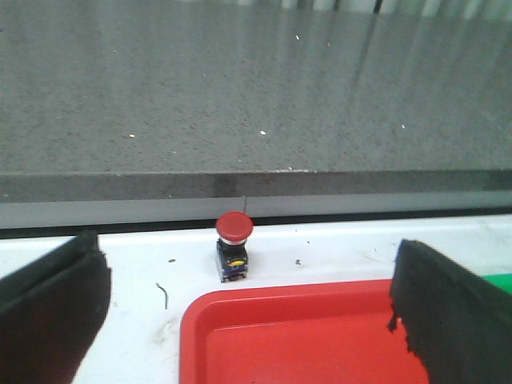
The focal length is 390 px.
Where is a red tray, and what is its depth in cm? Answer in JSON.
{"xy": [318, 334], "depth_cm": 39.7}
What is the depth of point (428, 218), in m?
0.550
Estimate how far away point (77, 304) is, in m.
0.082
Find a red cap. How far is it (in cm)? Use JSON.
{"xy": [234, 226], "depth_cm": 40.2}
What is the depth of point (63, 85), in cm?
55.2
